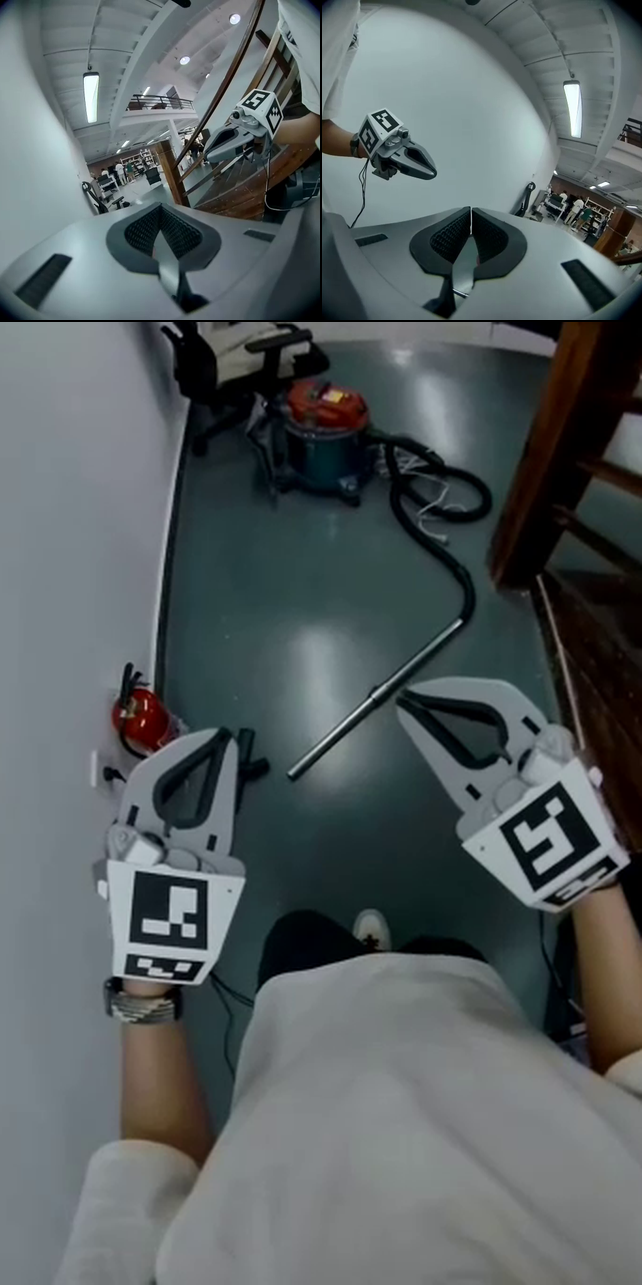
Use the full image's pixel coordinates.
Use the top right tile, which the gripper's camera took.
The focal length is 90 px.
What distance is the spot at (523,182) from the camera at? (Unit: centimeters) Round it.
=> 166
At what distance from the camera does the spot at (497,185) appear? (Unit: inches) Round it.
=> 48
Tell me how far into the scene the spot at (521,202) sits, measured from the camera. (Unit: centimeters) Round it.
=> 199
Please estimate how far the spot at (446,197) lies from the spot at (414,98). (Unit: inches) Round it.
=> 34
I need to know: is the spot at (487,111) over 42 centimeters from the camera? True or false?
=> True.
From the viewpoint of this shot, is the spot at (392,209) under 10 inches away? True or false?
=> False.
